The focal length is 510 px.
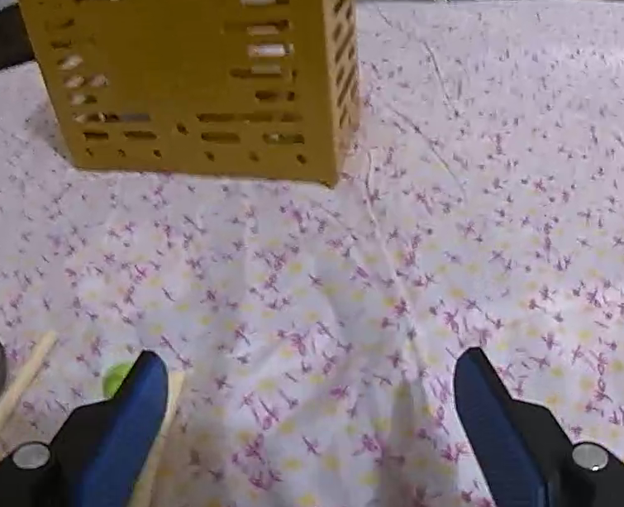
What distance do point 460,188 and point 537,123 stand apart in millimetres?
74

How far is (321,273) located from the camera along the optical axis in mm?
191

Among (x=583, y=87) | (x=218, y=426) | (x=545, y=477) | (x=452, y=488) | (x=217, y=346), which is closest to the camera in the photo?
(x=545, y=477)

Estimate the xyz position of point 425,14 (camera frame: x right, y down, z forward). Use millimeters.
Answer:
(92, -191, 370)

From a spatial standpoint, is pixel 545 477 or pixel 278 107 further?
pixel 278 107

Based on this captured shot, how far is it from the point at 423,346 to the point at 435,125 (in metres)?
0.136

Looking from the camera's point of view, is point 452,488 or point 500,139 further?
point 500,139

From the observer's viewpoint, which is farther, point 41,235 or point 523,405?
point 41,235

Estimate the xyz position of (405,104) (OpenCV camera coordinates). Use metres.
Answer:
(0.052, -0.082, 0.272)

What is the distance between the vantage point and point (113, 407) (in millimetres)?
92

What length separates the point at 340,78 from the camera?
217mm

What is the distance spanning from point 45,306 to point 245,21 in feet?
0.466

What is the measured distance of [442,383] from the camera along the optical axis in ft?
0.498

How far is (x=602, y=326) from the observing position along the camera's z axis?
15.7 centimetres

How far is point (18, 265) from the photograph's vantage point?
0.208 meters

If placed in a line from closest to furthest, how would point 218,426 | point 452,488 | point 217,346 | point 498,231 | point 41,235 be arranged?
1. point 452,488
2. point 218,426
3. point 217,346
4. point 498,231
5. point 41,235

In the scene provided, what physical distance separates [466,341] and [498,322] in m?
0.014

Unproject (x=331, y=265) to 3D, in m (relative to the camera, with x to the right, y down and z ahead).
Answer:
(0.008, 0.004, 0.193)

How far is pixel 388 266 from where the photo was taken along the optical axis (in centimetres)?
18.9

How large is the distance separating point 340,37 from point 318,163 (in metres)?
0.057

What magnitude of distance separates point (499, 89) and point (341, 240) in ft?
0.507

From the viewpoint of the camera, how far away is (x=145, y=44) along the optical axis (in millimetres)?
201

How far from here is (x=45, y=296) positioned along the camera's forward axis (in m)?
0.193
